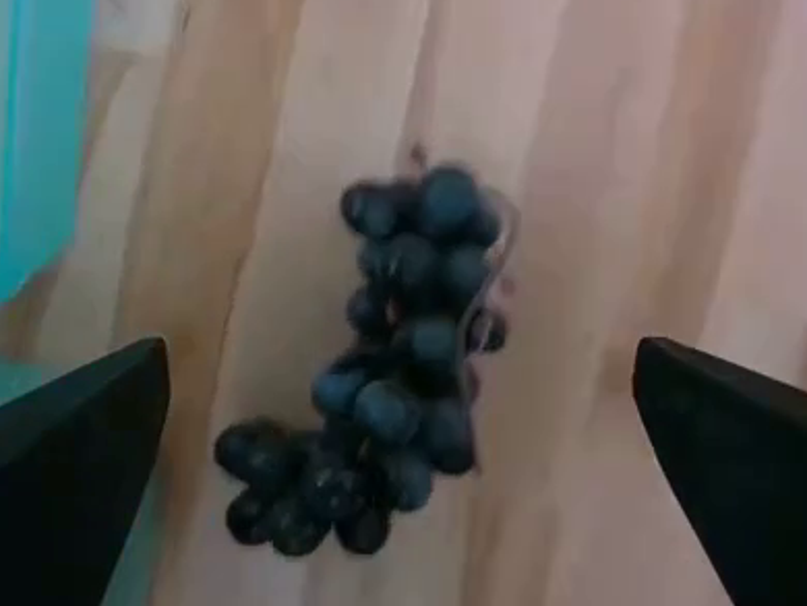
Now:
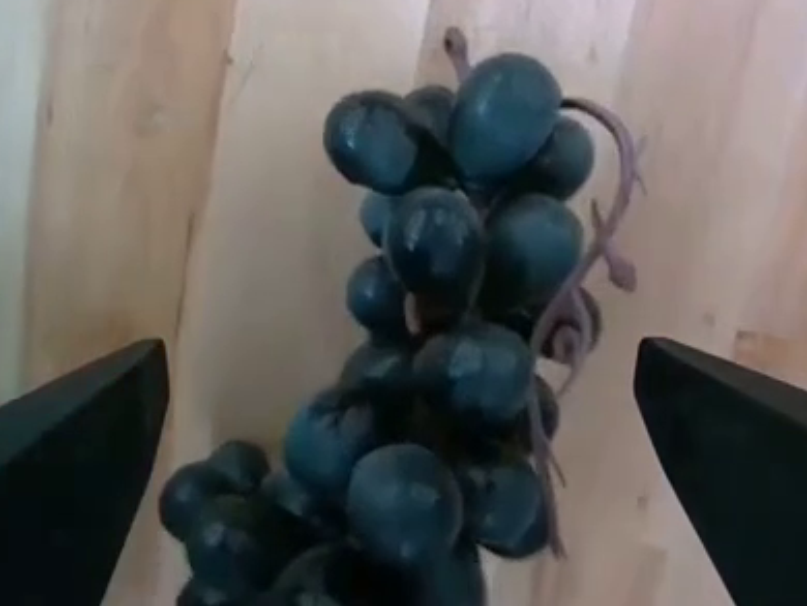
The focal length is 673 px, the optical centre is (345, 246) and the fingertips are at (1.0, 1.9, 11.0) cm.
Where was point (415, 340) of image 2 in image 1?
[390, 331]
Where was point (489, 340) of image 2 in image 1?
[436, 321]
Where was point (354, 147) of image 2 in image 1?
[358, 212]
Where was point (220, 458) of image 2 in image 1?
[254, 421]
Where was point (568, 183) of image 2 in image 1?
[482, 238]
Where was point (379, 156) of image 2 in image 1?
[374, 218]
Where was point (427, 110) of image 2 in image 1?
[402, 192]
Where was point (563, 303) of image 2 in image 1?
[479, 300]
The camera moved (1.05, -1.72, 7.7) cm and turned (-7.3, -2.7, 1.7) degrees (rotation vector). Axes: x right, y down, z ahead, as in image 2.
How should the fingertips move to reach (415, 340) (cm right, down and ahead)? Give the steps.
Match in image 1: (390, 331)
Lens distortion: small
With the camera's turn undone = (390, 331) rotated by (7.3, 2.7, -1.7) degrees = (423, 243)
Disparity in y = 243 - 340 = -97 px
Pixels from centre = 243 - 246 = -3 px
Depth = (focal length · move down - pixels from centre · move ahead) / disparity = (673 · (-1.72) - (-3) · 7.7) / (-97) = (-1157.56 - (-23.1)) / (-97) = -1134.46 / (-97) = 11.7 cm
Right of the camera = (x - centre x) · depth / focal length = (415 - 345) · 11.7 / 673 = 1.2 cm
Down from the camera = (y - centre y) · depth / focal length = (340 - 246) · 11.7 / 673 = 1.6 cm
From the fingertips = (right, down, depth) - fingertips = (1.2, 1.6, 11.7) - (1.0, 1.9, 11.0) = (0.2, -0.3, 0.7) cm
If I closed now, would that point be between the fingertips? maybe
